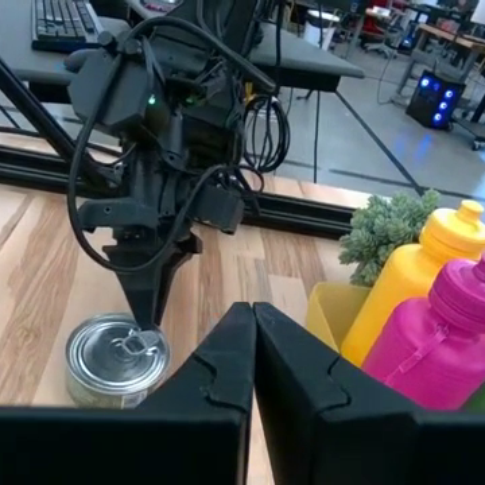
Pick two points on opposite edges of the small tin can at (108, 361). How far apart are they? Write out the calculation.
Real size ≈ 8.2 cm
Opposite edges: (68, 361), (169, 361)
Size in the image = 169 - 68 = 101 px
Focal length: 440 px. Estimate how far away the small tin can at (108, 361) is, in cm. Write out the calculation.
Depth = focal length × real size / size in the image = 440 × 8.2 / 101 = 35.7 cm
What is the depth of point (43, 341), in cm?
39.4
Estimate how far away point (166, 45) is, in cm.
38.6
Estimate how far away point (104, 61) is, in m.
0.325
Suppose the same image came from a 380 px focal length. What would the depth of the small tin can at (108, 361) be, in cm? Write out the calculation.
Depth = focal length × real size / size in the image = 380 × 8.2 / 101 = 30.9 cm
